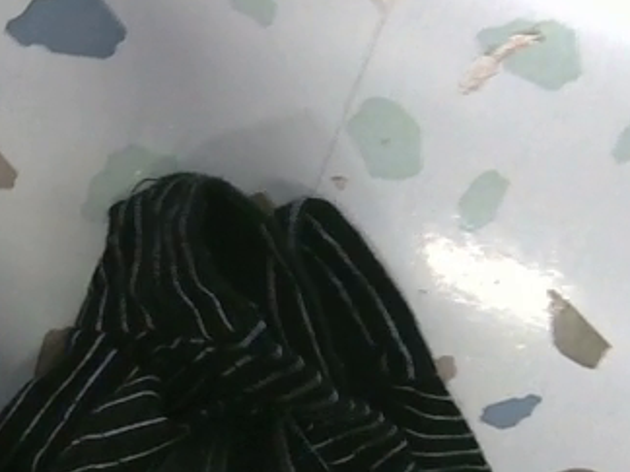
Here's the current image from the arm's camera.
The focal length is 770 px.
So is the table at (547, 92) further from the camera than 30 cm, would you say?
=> no
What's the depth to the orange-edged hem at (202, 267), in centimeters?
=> no orange-edged hem in this image
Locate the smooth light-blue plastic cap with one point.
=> smooth light-blue plastic cap not visible
